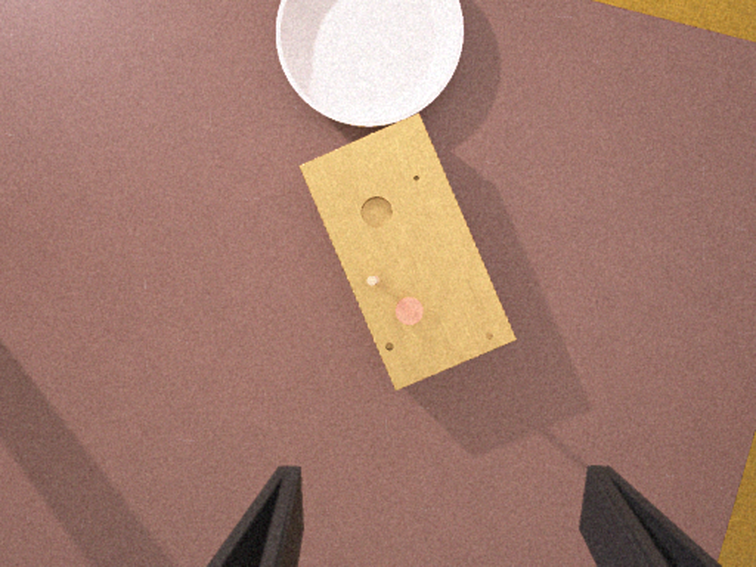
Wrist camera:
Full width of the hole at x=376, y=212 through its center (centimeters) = 2
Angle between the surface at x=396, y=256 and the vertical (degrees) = 90
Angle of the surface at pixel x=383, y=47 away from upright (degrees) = 90
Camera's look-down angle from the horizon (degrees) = 88
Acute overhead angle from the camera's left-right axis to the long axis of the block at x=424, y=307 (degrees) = 67
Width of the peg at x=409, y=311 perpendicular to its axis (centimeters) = 2
